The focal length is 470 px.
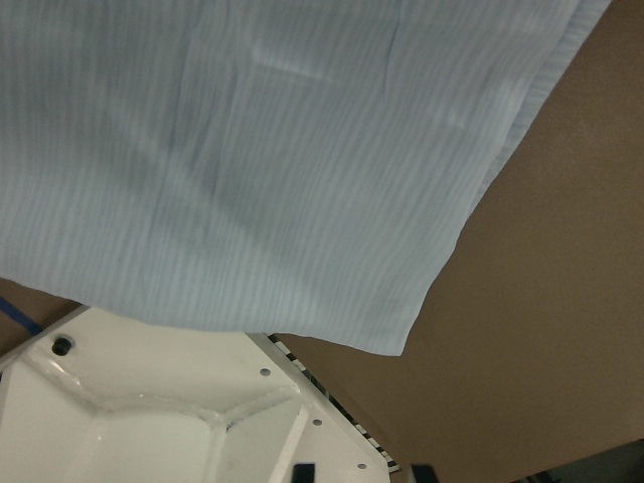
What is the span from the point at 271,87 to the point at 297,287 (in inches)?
4.73

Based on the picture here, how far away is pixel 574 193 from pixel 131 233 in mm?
250

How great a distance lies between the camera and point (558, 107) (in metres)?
0.232

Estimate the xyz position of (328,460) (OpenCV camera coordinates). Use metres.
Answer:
(0.004, 0.182, 0.384)

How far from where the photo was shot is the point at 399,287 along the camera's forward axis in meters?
0.289

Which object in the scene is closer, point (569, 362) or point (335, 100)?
point (335, 100)

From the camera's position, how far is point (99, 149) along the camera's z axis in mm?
250

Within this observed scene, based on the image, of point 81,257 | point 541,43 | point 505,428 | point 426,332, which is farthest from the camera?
point 505,428

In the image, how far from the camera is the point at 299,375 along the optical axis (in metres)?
0.339

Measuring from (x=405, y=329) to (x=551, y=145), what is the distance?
0.141 metres

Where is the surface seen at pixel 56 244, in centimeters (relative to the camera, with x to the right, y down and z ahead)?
(-15.2, 0.2, 26.4)

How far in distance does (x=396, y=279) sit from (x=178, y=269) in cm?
13.2

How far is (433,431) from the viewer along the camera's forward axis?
0.360 m

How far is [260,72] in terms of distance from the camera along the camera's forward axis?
0.226m

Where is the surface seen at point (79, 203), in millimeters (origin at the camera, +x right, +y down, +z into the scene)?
(-136, -20, 260)

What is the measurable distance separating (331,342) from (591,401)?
0.197 m

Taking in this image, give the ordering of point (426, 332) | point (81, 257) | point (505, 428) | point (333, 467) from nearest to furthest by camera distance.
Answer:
point (81, 257) < point (426, 332) < point (505, 428) < point (333, 467)

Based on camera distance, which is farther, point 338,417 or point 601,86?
point 338,417

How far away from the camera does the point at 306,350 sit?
32.4 cm

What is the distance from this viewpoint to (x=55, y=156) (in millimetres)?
251

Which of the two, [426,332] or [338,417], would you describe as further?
[338,417]

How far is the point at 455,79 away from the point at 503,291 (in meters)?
0.137

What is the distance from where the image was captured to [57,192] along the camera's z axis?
258mm
